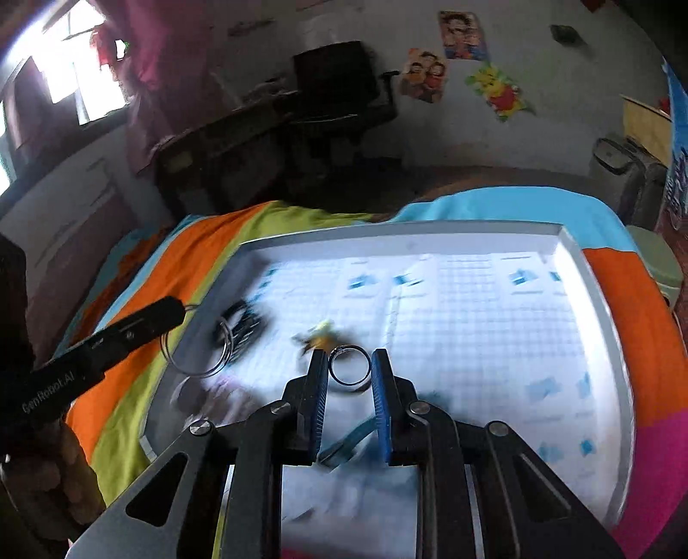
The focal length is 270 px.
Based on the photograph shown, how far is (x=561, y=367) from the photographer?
13.2 centimetres

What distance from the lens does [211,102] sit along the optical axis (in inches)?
40.72

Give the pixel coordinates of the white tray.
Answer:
(600, 301)

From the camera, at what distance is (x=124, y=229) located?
2.529ft

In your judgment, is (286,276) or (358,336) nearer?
(358,336)

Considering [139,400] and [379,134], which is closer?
[139,400]

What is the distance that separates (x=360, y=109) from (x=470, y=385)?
151.4 centimetres

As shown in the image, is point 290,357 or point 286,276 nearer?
point 290,357

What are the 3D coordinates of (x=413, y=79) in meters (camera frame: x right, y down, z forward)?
(0.439, -1.357, 1.258)

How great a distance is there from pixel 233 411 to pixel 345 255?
0.181 m

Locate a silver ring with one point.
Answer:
(349, 366)

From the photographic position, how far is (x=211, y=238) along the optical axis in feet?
1.419

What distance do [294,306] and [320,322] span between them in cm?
3.7

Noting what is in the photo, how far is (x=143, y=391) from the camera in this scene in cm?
21.7

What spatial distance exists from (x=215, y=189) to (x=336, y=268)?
83.7 centimetres

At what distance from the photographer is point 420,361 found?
0.174 meters

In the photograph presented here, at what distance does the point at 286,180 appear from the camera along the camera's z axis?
1863 mm

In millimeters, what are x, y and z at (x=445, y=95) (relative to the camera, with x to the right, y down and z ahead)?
(646, -1260, 1275)

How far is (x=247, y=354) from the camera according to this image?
0.220 meters
